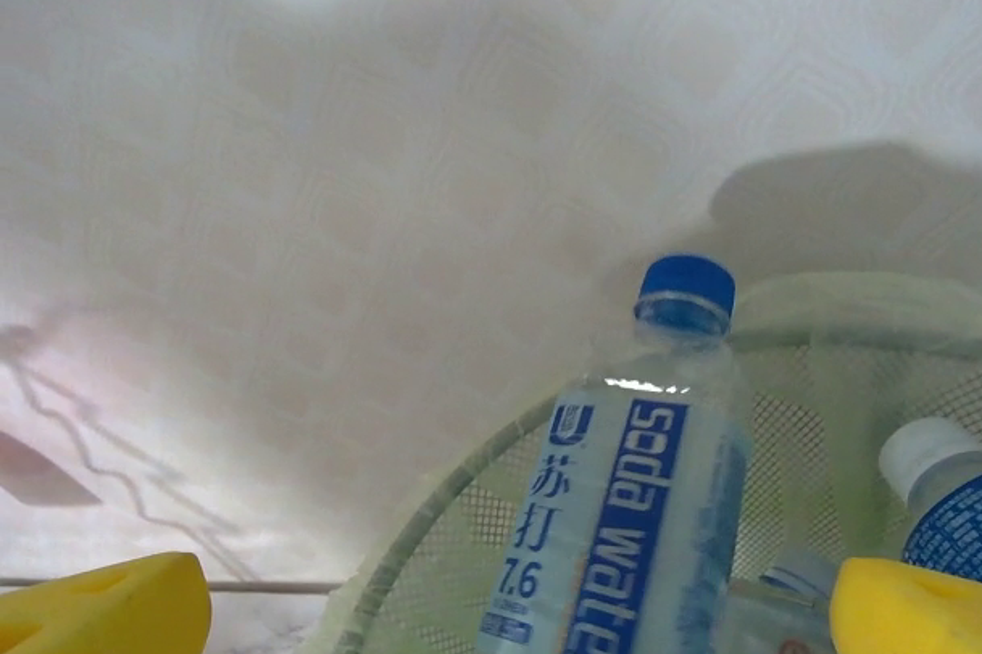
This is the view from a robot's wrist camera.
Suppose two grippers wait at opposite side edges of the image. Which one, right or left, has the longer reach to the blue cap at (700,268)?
Left
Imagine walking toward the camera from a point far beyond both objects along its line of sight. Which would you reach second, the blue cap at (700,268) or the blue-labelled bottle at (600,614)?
The blue-labelled bottle
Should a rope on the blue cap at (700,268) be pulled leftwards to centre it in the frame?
Yes
